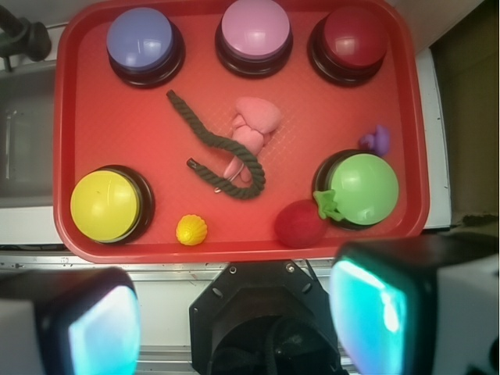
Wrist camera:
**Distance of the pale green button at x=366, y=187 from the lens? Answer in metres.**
Close to 0.256 m.

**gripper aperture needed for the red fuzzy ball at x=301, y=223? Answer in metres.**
I'd say 0.049 m.

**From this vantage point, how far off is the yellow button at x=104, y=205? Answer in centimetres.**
Looks like 25.2 cm.

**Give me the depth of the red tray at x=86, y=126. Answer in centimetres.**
Depth: 28.9 cm.

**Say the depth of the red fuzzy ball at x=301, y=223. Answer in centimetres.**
It's about 26.3 cm away.

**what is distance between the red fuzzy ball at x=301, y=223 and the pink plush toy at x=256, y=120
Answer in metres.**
roughly 0.114 m

